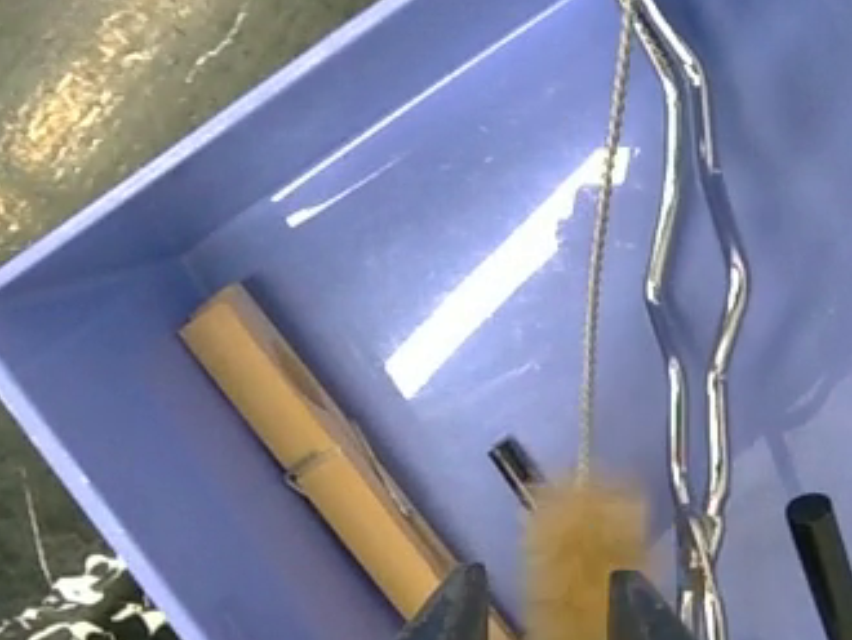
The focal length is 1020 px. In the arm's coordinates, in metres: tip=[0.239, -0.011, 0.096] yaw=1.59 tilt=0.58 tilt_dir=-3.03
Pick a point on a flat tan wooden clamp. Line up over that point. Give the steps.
Flat tan wooden clamp: pixel (316, 460)
Where the gripper would land: (573, 438)
Gap right in the picture ≈ -0.054 m
Gap up in the picture ≈ -0.001 m
Picture right, in the arm's axes = (cos(yaw), sin(yaw)) = (cos(1.59), sin(1.59)) = (-0.019, 1.000)
Picture up, in the arm's axes = (-sin(yaw), cos(yaw)) = (-1.000, -0.019)
Move = gap right × picture right + gap up × picture up = -0.054 × (-0.019, 1.000) + (-0.001) × (-1.000, -0.019) = (0.002, -0.054) m
Goal = tip + move = (0.239, -0.011) + (0.002, -0.054) = (0.241, -0.065) m
Distance to move = √(0.002² + (-0.054)²) = 0.054 m
Lined up before moving (within 0.02 m)? 0.054 ≥ 0.02, so no
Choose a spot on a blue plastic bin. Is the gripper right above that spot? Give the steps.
Blue plastic bin: pixel (109, 370)
Where the gripper would land: (573, 438)
Gap right in the picture ≈ -0.081 m
Gap up in the picture ≈ 0.025 m
Picture right, in the arm's axes = (cos(yaw), sin(yaw)) = (cos(1.59), sin(1.59)) = (-0.019, 1.000)
Picture up, in the arm's axes = (-sin(yaw), cos(yaw)) = (-1.000, -0.019)
Move = gap right × picture right + gap up × picture up = -0.081 × (-0.019, 1.000) + 0.025 × (-1.000, -0.019) = (-0.023, -0.081) m
Goal = tip + move = (0.239, -0.011) + (-0.023, -0.081) = (0.216, -0.092) m
Distance to move = √((-0.023)² + (-0.081)²) = 0.084 m
Lined up (within 0.02 m)? 0.084 ≥ 0.02, so no
